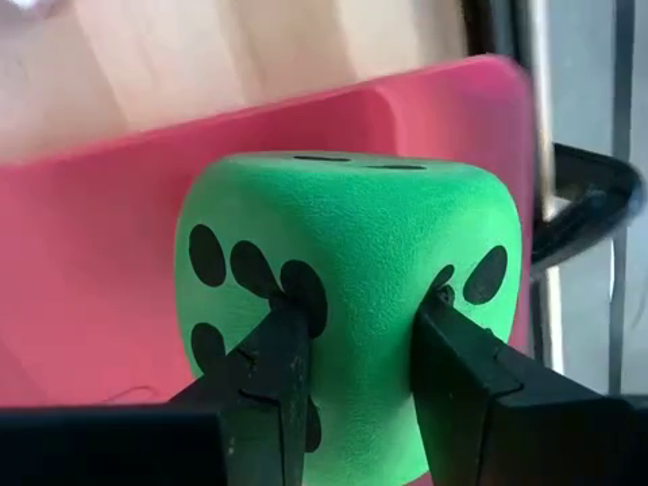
The photo places the green die seen at (x=351, y=292) at a depth of 86 millimeters.
The photo places the spot at pixel (x=3, y=326) at a depth of 160 millimeters.
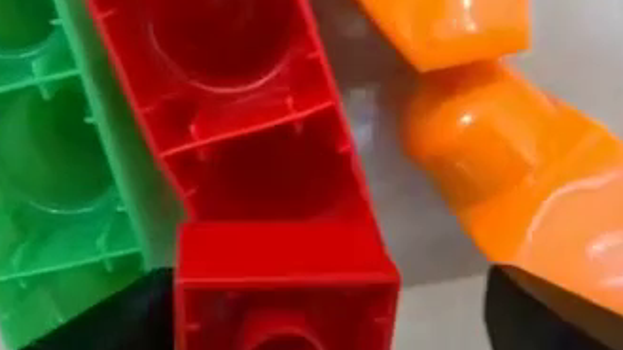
The photo places the spot at pixel (x=152, y=59) at a depth of 99 millimeters.
The photo places the spot at pixel (x=209, y=133) at a depth of 98 millimeters.
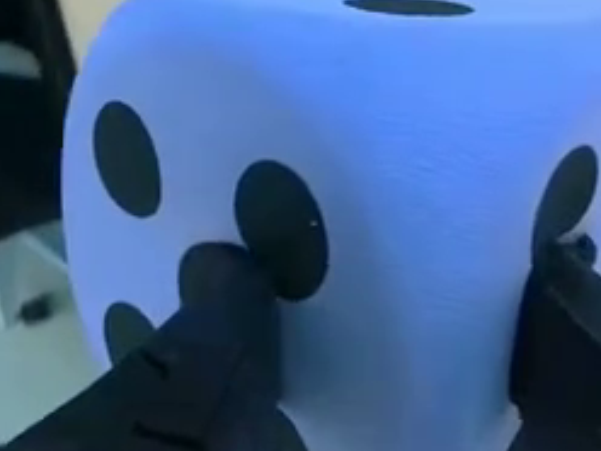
The photo places the spot at pixel (x=197, y=81) at a depth of 96 millimeters.
The photo places the purple die seen at (x=384, y=246) at a depth of 85 millimeters.
